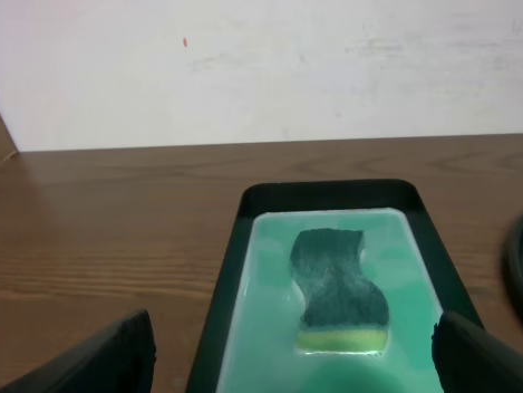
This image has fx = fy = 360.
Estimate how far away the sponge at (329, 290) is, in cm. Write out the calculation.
Real span ≈ 6.8 cm
Edge pixels: (301, 290), (380, 290)
Apparent span = 380 - 301 = 79 px
Depth = focal length · real span / apparent span = 360 · 6.8 / 79 = 31.0 cm
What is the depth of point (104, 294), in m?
0.337
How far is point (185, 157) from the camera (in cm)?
58.2
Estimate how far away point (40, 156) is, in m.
0.630
